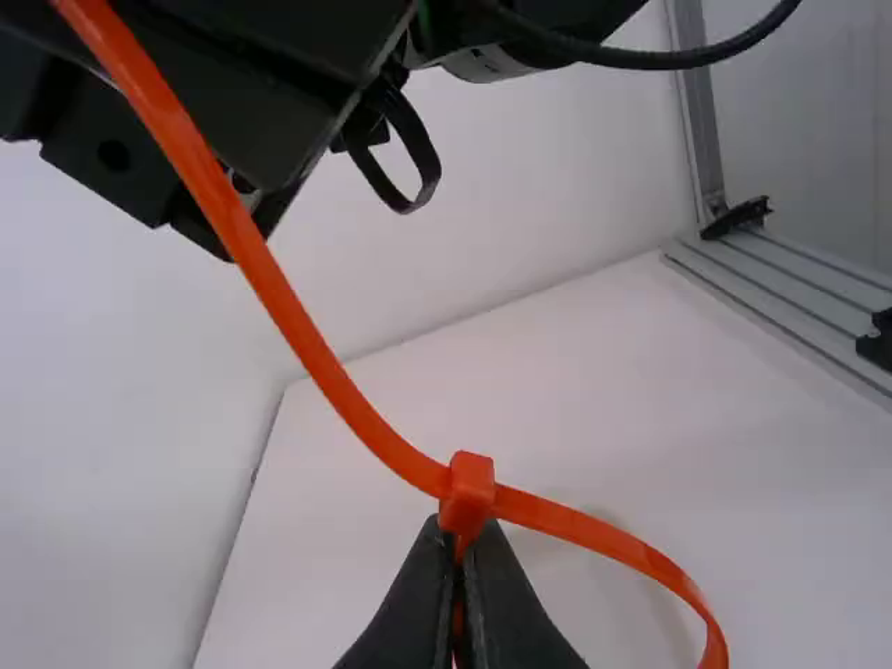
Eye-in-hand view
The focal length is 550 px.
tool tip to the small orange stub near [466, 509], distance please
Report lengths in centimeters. 1.6 cm
